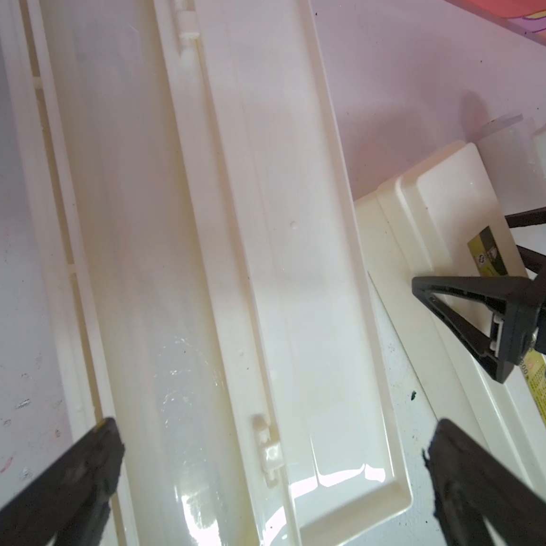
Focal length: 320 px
Measured from the fingertips, the open dispenser seen at column 281, row 222 is 0.106 m away.
The TCP must translate sideways to align with the shut dispenser seen at column 450, row 183, by 0.137 m to the right.
Judging by the wrist camera, the tool tip reaches alignment with the shut dispenser seen at column 450, row 183 by moving up.
The approach-axis offset between the TCP and the shut dispenser seen at column 450, row 183 is 0.176 m.
